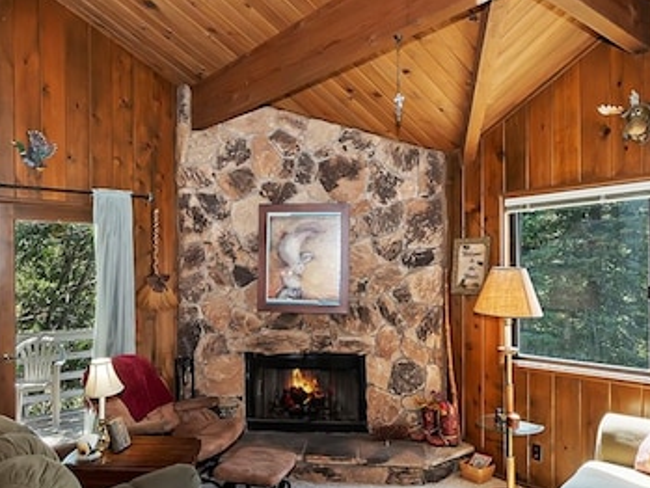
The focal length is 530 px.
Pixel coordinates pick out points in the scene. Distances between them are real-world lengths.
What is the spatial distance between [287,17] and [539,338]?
2.92m

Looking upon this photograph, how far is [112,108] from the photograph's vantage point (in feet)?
14.0

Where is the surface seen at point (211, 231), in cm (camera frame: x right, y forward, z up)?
(-99, 448, 10)

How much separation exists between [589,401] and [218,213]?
3.12m

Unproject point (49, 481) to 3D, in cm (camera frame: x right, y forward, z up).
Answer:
(-85, 155, -73)

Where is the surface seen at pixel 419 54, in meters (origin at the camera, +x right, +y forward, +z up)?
(0.59, 3.42, 1.20)

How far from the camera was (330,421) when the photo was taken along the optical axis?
437 cm

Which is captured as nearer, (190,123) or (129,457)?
(129,457)

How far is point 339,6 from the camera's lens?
3.08m

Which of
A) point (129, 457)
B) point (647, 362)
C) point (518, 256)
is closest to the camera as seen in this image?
point (129, 457)

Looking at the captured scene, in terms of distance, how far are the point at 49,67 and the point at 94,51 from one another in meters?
0.40

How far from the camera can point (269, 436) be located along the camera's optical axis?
421cm

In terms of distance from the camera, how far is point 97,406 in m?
3.18

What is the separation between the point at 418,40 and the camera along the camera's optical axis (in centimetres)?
329

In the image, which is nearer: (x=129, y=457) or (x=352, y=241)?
(x=129, y=457)

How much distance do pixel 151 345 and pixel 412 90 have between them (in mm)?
2918

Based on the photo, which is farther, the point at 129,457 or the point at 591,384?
the point at 591,384

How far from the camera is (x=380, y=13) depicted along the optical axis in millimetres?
2826

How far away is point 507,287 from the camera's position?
3545 millimetres

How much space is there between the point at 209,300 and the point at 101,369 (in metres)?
1.70

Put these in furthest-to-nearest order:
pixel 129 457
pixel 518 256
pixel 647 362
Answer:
1. pixel 518 256
2. pixel 647 362
3. pixel 129 457

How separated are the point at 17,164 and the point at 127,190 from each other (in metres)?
0.81

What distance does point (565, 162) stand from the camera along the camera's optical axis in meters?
3.82
